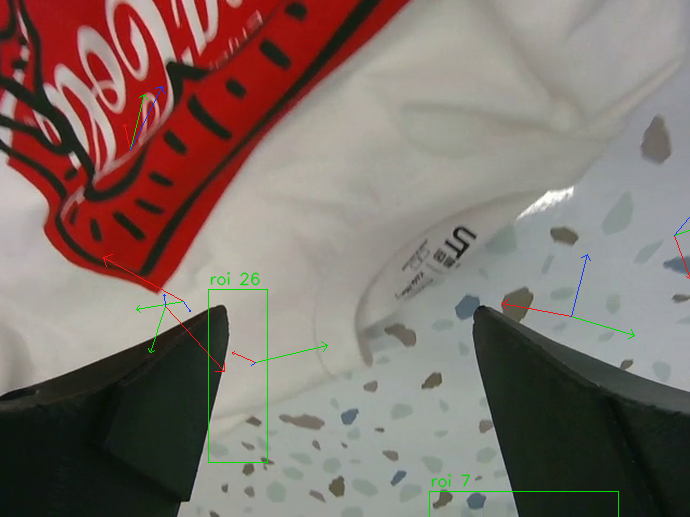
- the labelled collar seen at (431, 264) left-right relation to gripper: right
